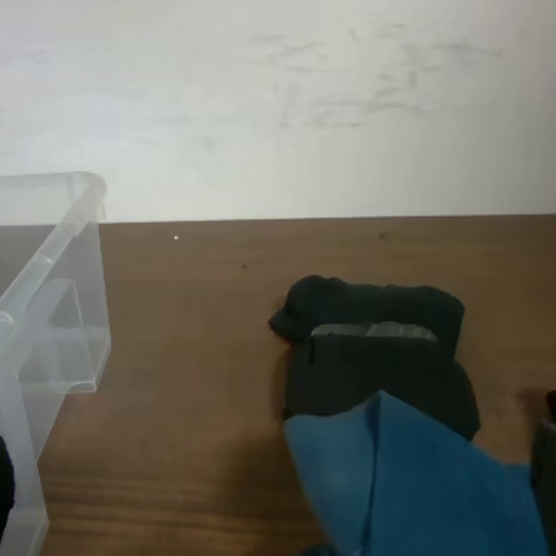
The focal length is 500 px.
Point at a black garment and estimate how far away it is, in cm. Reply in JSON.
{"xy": [326, 301], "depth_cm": 40.3}
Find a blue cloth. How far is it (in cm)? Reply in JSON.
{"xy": [410, 493], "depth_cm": 20.0}
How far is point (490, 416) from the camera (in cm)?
33.1
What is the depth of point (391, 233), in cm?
57.9
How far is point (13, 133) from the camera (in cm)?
58.7
